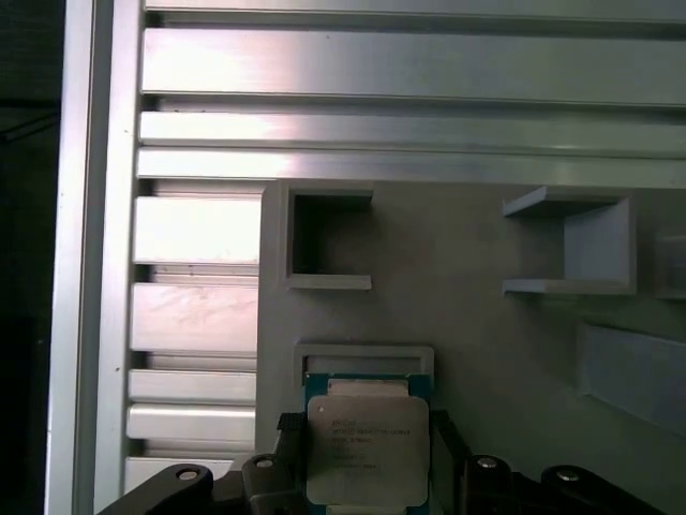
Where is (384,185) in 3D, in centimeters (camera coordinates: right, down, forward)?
(1.9, -3.4, 19.0)

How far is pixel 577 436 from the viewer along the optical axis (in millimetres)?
186

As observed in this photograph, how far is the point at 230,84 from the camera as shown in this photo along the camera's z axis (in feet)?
0.651

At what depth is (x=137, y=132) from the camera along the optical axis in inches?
7.83

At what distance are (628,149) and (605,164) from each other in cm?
1.3

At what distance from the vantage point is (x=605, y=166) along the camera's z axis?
0.196 metres

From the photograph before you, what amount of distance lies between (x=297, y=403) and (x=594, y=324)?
13.5 cm

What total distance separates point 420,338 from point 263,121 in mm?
123

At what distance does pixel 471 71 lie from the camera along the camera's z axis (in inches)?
7.78

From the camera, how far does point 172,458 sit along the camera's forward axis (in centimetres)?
19.5

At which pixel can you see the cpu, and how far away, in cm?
(369, 451), 14.6 cm

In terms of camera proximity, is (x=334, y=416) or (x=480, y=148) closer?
(x=334, y=416)

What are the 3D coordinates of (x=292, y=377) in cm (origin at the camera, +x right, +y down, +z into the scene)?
(-2.1, 5.0, 18.5)

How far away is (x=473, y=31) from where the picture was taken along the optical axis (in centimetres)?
19.9

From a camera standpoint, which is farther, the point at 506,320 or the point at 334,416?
the point at 506,320

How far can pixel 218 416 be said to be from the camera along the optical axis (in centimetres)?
19.4

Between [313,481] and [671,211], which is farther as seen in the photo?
[671,211]

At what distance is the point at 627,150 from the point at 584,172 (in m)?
0.023
